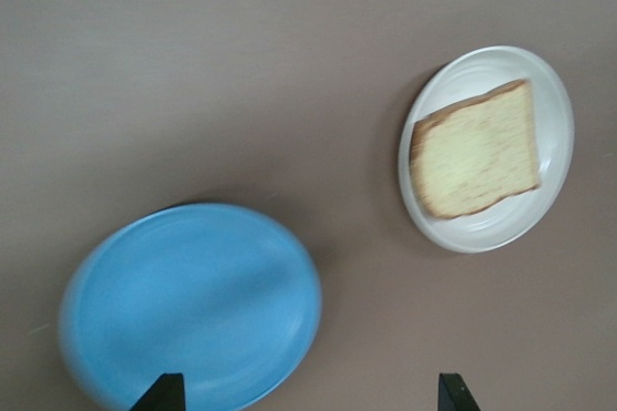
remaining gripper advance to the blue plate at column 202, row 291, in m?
Roughly 0.211 meters.
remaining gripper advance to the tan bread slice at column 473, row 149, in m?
Roughly 0.269 meters.
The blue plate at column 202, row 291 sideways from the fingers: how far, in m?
Left: 0.112 meters.
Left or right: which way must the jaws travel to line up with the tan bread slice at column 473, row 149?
Right.
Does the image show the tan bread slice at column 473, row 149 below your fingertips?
No.
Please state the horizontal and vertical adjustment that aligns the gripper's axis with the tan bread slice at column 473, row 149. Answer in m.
Right: 0.141 meters and up: 0.109 meters.
